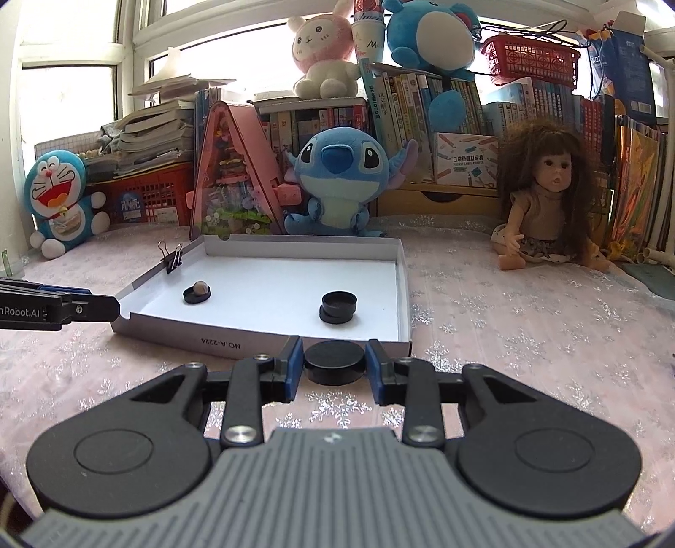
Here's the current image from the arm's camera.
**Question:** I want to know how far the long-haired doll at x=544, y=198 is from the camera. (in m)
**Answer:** Roughly 0.402 meters.

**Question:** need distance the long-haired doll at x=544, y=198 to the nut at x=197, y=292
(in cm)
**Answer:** They're about 50.9 centimeters apart.

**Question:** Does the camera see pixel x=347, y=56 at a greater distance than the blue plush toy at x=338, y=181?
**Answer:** yes

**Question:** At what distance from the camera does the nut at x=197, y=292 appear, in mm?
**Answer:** Approximately 339 millimeters.

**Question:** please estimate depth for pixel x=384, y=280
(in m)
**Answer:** Around 0.379 meters.

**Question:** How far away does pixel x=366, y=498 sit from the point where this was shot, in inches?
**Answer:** 1.6 inches.

